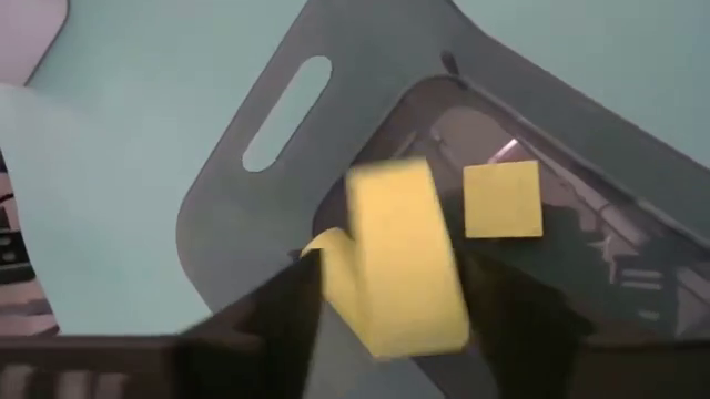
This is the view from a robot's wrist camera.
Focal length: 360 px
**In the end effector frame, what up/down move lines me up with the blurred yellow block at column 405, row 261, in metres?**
0.003 m up relative to the gripper axis.

